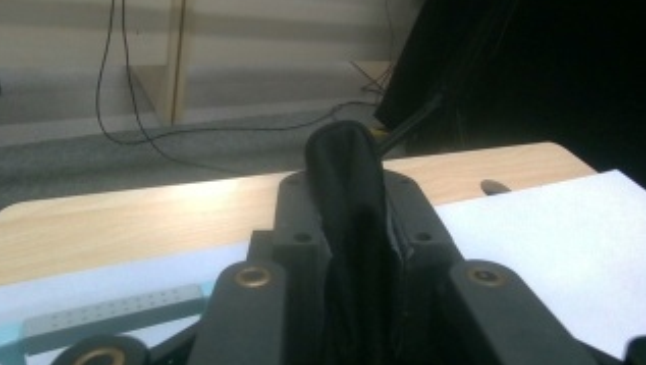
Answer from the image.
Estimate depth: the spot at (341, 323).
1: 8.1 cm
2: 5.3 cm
1
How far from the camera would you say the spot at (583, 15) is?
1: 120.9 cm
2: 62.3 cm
1
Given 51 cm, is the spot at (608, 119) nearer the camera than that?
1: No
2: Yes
1
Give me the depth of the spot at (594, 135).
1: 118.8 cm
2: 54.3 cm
1
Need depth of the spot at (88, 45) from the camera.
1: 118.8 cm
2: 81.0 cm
1
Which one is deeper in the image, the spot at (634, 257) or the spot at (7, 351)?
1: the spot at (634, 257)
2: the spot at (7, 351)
1
